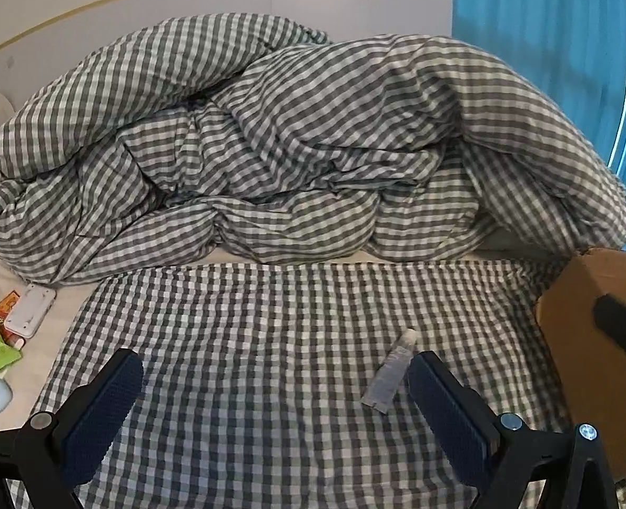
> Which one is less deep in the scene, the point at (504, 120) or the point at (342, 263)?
point at (504, 120)
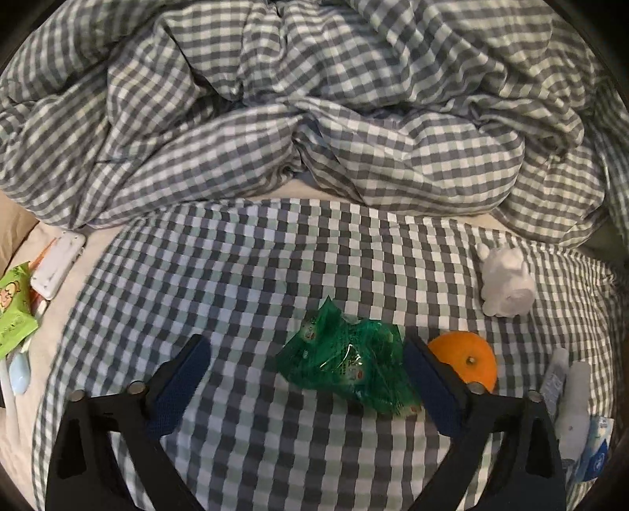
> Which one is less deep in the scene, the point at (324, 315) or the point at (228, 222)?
point at (324, 315)
